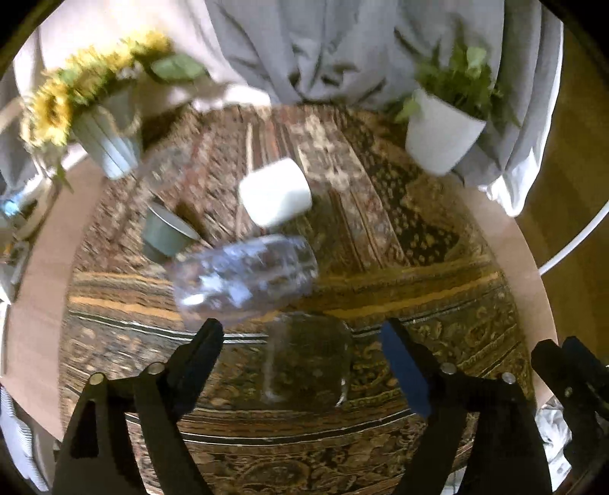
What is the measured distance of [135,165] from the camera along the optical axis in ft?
1.110

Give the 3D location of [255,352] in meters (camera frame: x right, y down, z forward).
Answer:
(-0.044, 0.090, 0.209)

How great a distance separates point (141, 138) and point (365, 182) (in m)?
0.428

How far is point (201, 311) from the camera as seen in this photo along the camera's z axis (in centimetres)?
17.2

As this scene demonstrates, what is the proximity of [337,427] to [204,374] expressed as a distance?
0.526ft

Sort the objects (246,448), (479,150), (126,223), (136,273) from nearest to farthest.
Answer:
(246,448)
(136,273)
(126,223)
(479,150)

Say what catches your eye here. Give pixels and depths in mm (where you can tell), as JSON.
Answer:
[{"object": "green cup", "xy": [168, 232], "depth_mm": 209}, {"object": "white cup", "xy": [274, 198], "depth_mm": 246}, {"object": "clear printed bottle", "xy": [244, 278]}, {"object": "patterned cloth", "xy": [419, 267], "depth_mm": 273}, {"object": "sunflower vase", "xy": [107, 149]}, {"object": "potted plant", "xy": [442, 133], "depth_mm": 302}]

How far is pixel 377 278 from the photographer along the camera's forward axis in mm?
261

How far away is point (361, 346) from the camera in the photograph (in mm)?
219

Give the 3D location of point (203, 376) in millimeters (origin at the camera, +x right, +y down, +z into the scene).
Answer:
(-42, 50, 84)

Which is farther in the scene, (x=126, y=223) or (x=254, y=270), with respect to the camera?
(x=126, y=223)

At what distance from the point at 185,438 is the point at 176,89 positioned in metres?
0.559

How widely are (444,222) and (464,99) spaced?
230 millimetres

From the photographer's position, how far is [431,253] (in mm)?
286

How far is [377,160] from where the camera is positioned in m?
0.383

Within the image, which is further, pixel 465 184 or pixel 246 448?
pixel 465 184

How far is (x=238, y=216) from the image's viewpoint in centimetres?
29.0

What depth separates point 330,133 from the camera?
1.367ft
